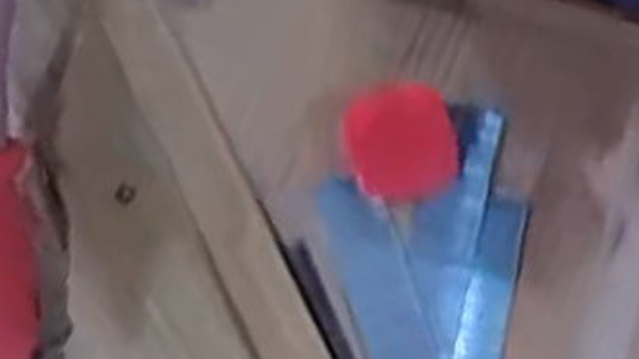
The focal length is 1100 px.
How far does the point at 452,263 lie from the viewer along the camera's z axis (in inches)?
18.95

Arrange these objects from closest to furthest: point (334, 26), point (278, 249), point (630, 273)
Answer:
1. point (630, 273)
2. point (278, 249)
3. point (334, 26)

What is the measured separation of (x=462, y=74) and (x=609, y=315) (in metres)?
0.139

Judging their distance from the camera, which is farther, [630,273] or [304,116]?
[304,116]

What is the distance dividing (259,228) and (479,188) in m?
0.100

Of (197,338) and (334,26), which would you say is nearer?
(197,338)

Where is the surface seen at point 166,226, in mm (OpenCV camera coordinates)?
(-63, 20, 462)

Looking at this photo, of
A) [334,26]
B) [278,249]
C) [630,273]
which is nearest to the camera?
[630,273]

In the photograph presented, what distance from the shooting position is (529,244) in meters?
0.483

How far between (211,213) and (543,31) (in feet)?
0.581

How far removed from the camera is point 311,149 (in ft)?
1.636

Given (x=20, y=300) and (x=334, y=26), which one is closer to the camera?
(x=20, y=300)

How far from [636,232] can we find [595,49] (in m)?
0.106

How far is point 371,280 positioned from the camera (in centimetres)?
47.8

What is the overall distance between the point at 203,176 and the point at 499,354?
14.8cm

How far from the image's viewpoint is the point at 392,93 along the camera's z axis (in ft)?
1.656

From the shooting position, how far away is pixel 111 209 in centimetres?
46.3

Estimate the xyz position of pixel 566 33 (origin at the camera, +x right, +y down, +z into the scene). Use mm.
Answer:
(116, -69, 513)

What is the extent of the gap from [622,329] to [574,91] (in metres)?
0.127

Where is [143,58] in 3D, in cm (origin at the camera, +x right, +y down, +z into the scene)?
(-7.7, -5.3, 50.3)

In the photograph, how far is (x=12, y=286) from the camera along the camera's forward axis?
43.6 centimetres

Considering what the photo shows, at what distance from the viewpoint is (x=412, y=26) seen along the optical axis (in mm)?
525

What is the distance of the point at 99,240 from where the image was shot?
458 millimetres
